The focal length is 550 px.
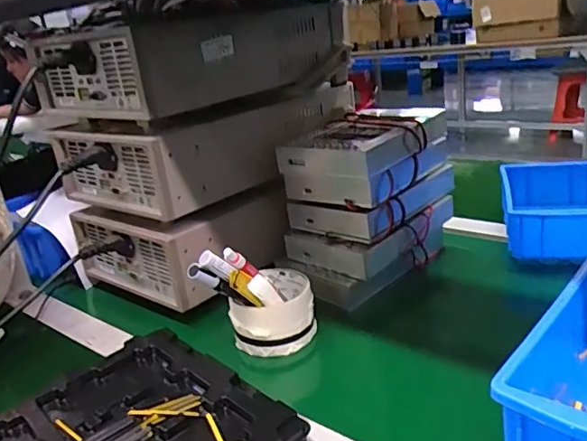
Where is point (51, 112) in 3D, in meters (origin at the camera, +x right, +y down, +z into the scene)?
(-0.280, -0.125, 0.647)

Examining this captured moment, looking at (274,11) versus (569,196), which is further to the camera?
(569,196)

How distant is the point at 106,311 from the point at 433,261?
1.410ft

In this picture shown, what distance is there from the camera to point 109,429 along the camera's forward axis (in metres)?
0.422

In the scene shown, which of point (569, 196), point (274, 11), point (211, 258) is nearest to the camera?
point (211, 258)

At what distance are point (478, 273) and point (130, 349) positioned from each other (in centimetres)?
44.8

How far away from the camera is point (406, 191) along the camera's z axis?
24.57 inches

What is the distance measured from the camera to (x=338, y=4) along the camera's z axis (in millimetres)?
738

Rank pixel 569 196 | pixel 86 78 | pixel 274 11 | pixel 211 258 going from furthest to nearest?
pixel 569 196, pixel 274 11, pixel 86 78, pixel 211 258

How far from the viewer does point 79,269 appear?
70.1 cm

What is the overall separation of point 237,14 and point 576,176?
0.524 metres

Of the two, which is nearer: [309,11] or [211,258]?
[211,258]

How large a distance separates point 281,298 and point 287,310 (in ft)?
0.044

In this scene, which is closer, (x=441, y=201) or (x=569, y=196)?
(x=441, y=201)

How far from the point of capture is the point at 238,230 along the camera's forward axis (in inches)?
27.30

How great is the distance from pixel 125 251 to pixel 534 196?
1.895 ft

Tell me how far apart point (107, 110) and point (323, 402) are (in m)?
0.393

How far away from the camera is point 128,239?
24.85 inches

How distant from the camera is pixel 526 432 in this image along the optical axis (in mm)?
268

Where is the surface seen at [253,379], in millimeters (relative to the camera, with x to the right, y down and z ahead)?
(-39, 155, 540)

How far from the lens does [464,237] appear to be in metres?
0.736

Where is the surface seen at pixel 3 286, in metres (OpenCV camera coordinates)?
(-0.317, 0.072, 0.610)

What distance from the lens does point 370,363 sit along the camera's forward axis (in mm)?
631
